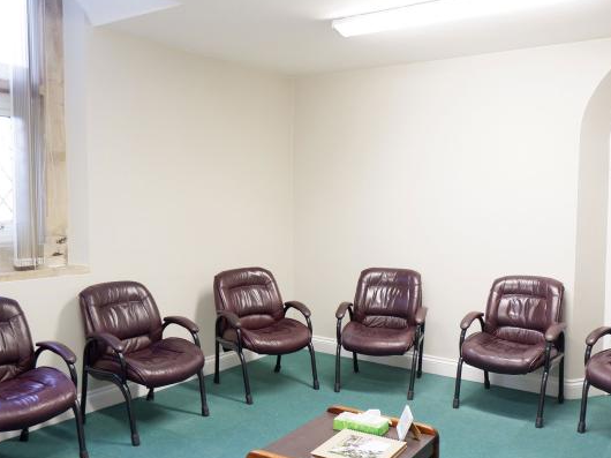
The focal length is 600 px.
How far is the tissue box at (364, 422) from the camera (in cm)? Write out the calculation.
Opposite edges: (334, 417), (390, 424)
Actual size: about 26.4 cm
Apparent size = sqrt((390 - 334)^2 + (424 - 417)^2) = 56 px
Distance from the camera = focal length * actual size / apparent size = 600 * 26.4 / 56 = 282.9 cm
